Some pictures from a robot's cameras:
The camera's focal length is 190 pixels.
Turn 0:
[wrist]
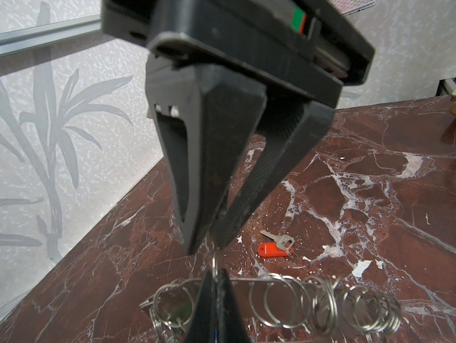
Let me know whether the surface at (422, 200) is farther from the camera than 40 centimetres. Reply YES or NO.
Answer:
NO
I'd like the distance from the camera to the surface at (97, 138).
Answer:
about 52.1 centimetres
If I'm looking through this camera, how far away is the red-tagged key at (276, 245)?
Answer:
about 28.2 centimetres
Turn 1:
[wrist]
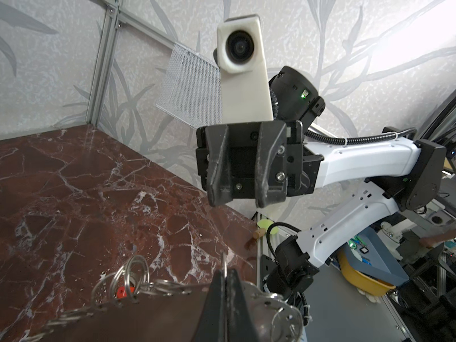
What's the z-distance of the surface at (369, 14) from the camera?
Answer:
about 53.6 centimetres
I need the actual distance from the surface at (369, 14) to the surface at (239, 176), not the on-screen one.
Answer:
about 66.2 centimetres
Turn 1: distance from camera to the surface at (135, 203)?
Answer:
about 50.5 centimetres
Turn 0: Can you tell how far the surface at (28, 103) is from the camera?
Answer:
about 40.1 centimetres
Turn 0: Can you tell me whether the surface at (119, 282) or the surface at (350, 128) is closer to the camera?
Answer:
the surface at (119, 282)
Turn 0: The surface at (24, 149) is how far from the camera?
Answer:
about 39.6 centimetres
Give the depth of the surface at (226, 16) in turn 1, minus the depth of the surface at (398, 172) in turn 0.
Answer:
27.0 centimetres
